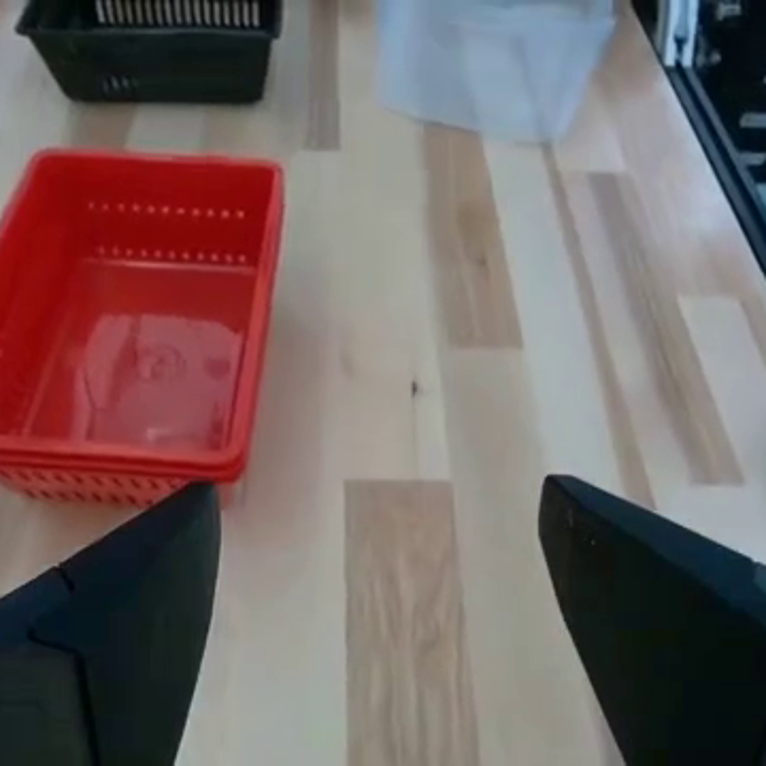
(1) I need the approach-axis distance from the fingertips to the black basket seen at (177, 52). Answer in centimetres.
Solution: 36.6
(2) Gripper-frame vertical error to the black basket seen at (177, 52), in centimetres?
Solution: up 10.6
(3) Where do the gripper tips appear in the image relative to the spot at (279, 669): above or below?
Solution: above
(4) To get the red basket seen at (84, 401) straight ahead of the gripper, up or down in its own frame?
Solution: down
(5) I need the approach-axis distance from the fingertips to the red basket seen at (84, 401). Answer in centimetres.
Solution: 19.6
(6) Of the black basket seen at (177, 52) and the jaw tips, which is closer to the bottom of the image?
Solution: the jaw tips
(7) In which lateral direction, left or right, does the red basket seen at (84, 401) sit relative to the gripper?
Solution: left
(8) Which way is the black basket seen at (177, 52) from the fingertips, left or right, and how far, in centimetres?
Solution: left 9.5
